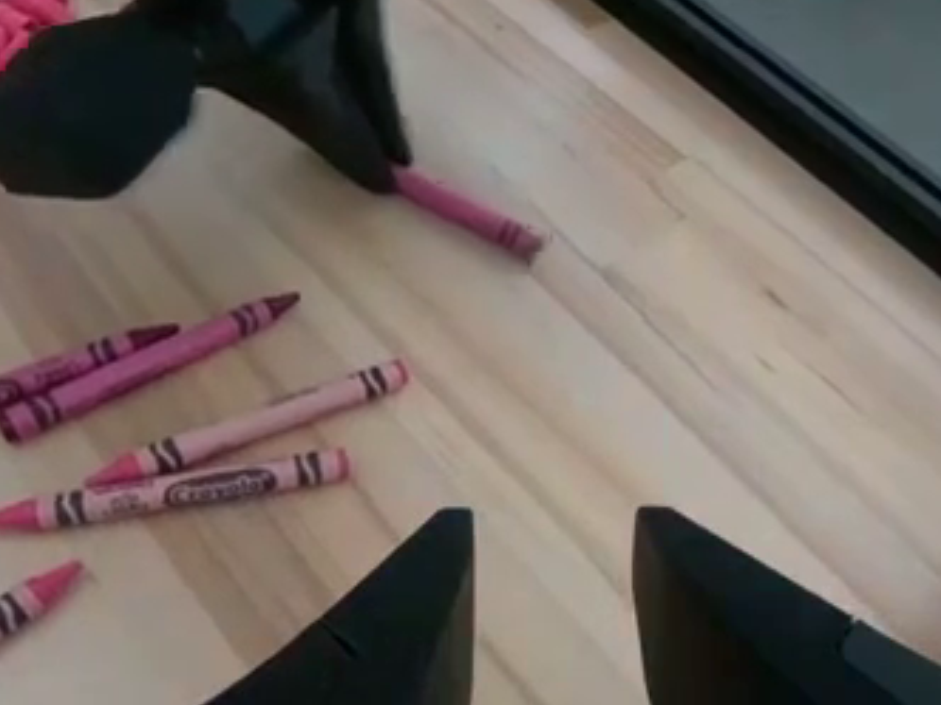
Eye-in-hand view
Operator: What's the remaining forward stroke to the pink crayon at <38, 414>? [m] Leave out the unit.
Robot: 0.127
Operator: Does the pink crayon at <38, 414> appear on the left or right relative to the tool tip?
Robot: left
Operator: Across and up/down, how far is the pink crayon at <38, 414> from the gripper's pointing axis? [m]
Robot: 0.127 to the left; 0.037 down
